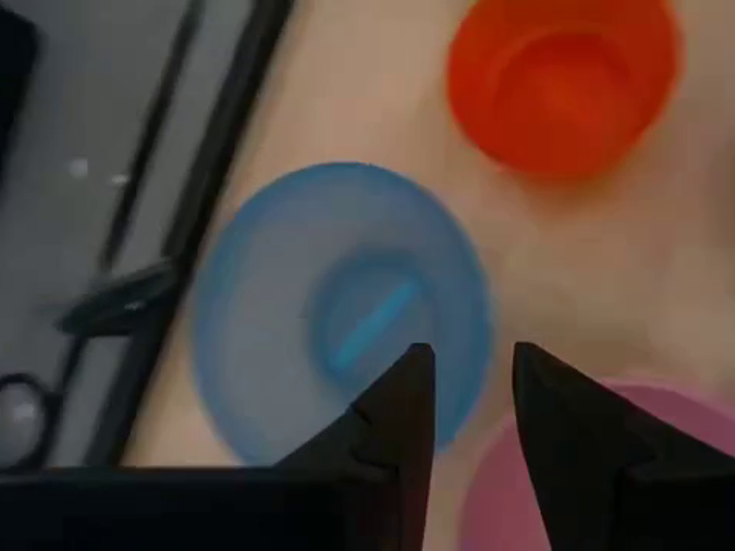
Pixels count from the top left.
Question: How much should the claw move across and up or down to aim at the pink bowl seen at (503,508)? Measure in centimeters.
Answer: 2.1 cm right and 11.8 cm down

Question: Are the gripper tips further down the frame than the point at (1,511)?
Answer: no

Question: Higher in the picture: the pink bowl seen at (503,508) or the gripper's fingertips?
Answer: the gripper's fingertips

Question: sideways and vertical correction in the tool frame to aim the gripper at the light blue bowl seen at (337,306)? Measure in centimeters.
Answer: 7.4 cm left and 7.2 cm down

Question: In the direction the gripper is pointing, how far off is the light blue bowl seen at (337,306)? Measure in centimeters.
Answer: approx. 20.3 cm

